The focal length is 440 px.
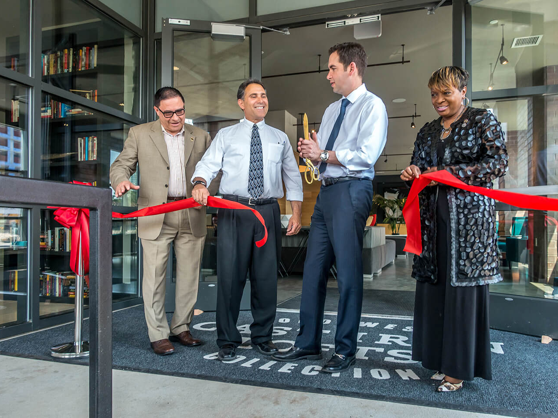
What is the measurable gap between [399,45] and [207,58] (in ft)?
15.6

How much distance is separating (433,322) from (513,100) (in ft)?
7.41

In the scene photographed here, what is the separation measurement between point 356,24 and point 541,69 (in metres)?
1.69

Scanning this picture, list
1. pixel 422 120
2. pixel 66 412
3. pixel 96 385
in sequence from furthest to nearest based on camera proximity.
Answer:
pixel 422 120, pixel 66 412, pixel 96 385

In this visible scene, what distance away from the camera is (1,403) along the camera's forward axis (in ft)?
6.03

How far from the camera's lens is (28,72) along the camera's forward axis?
10.9ft

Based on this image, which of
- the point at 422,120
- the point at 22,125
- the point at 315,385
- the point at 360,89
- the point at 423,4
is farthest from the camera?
the point at 422,120

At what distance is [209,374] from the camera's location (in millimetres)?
2208

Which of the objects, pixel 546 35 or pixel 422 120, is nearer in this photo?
pixel 546 35

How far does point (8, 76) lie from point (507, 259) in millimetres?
3950

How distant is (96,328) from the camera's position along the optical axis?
104 centimetres

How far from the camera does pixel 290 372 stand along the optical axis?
2.25 meters

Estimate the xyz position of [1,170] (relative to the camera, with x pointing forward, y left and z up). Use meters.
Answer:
(3.13, 2.01, 0.28)

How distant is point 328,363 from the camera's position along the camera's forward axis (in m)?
2.28

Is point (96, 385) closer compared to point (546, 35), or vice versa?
point (96, 385)

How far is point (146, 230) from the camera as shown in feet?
8.98

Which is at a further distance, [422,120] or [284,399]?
[422,120]

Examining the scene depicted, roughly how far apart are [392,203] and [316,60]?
719 centimetres

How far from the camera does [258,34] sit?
14.5ft

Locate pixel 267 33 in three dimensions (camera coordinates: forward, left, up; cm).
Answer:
(708, 19, 283)

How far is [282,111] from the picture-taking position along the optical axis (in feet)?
38.6

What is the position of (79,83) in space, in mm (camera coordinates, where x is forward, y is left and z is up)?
(3956, 1817, 1145)

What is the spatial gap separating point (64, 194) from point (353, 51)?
191 cm
